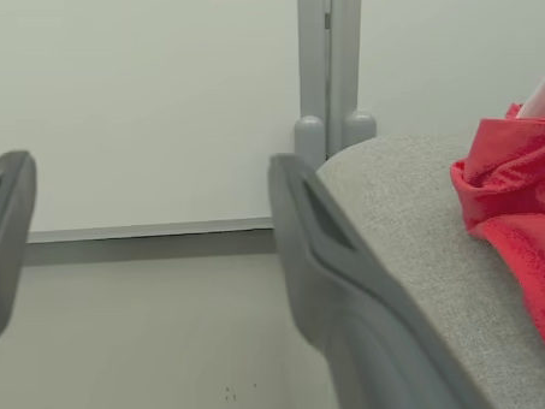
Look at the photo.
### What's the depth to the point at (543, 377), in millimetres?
That's 315 mm.

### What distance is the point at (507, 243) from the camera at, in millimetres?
About 336 mm.

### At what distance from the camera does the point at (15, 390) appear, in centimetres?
That's 73.3 cm.

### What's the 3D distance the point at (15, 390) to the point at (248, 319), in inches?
Somewhere around 12.6 in.

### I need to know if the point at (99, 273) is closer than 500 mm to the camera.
nope

